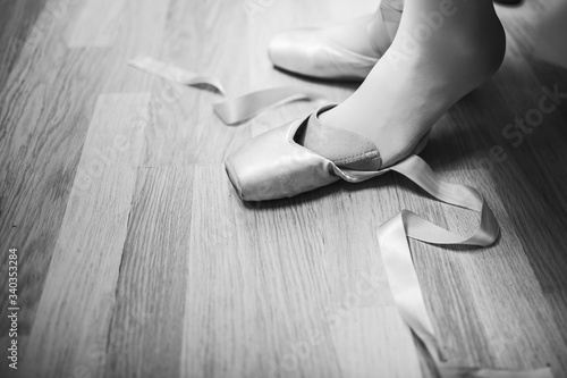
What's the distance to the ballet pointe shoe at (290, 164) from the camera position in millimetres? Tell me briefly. Looking through the camera, the ballet pointe shoe at (290, 164) is about 701 mm away.
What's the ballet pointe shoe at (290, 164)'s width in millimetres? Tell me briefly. The real width of the ballet pointe shoe at (290, 164) is roughly 65 mm.
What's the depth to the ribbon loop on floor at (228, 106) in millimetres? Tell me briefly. The range from the camera to the ribbon loop on floor at (228, 106) is 810 mm.
